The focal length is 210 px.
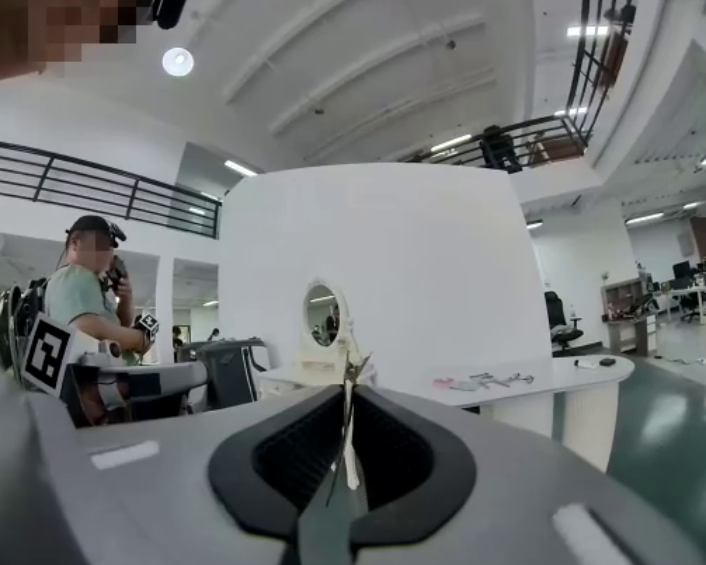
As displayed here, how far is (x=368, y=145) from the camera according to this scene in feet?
17.990

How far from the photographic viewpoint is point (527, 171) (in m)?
2.132

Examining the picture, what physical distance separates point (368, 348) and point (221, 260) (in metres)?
3.024

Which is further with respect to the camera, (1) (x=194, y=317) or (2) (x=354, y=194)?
(1) (x=194, y=317)

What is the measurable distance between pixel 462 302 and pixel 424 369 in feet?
1.775

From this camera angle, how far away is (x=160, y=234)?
8.551ft

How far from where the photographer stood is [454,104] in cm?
395.4

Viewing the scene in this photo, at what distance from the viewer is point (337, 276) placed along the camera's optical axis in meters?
1.880

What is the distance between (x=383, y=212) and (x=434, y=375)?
127.4 centimetres

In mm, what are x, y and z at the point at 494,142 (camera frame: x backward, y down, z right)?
(-2434, -2064, 2054)

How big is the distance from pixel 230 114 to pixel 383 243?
5426 millimetres

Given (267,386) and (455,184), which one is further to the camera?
(267,386)

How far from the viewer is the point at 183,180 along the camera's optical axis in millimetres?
3968

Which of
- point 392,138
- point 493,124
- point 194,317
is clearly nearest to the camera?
point 493,124

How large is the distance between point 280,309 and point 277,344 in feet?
1.319

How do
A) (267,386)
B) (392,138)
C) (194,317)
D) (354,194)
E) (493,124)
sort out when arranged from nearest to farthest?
(267,386) → (354,194) → (493,124) → (392,138) → (194,317)

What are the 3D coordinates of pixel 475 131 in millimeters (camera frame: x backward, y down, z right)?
(-4319, -3891, 3091)

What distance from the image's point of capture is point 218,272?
3.311m

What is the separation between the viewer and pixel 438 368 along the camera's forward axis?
1.336 meters

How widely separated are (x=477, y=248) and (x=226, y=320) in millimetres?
3379

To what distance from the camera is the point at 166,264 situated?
2.621 meters

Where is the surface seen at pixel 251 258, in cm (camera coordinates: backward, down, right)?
(-269.7, -32.7, -136.0)

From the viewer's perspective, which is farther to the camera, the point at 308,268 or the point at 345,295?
the point at 308,268
